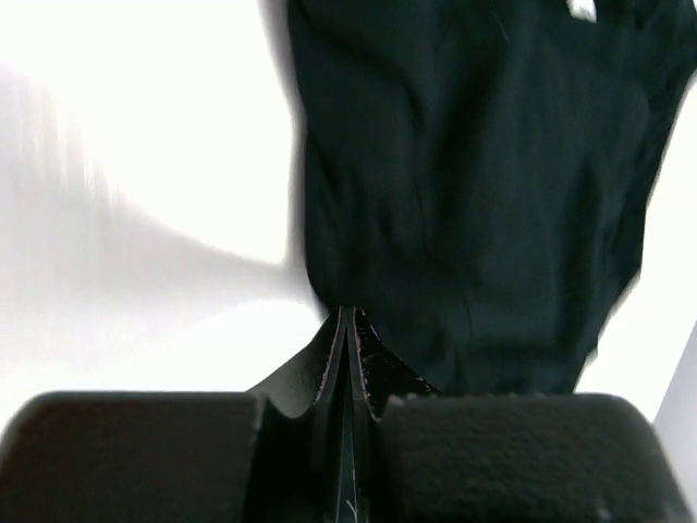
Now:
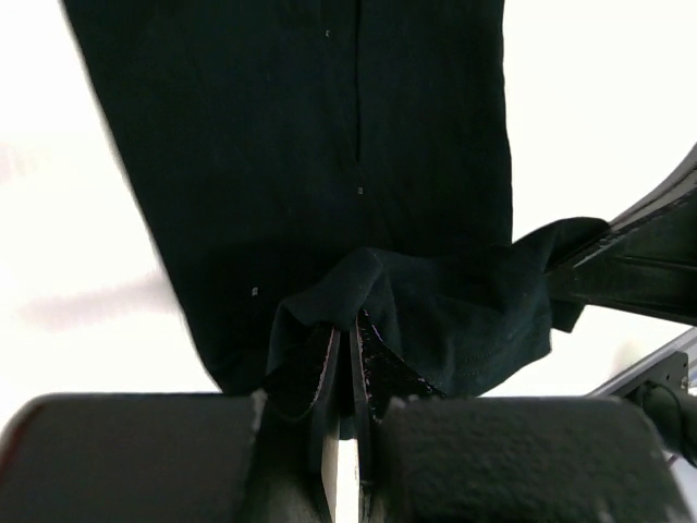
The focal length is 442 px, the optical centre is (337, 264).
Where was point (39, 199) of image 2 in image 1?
out of view
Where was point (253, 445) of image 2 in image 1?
on the gripper
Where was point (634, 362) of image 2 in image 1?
out of view
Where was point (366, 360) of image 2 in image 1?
on the gripper
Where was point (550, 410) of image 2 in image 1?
on the gripper
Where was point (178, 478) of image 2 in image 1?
on the gripper
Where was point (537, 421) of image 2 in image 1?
on the gripper
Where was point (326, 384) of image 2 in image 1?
on the gripper
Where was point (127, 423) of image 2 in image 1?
on the gripper
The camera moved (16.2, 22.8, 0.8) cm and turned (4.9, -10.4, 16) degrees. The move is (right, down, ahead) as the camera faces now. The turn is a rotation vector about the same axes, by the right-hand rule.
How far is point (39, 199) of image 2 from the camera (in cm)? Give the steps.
Same point in image 1: out of view, so can't triangulate
Depth ≈ 18.0 cm
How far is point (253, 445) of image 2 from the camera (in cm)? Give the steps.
Same point in image 1: it moves with the camera, so can't triangulate
Depth ≈ 3.8 cm
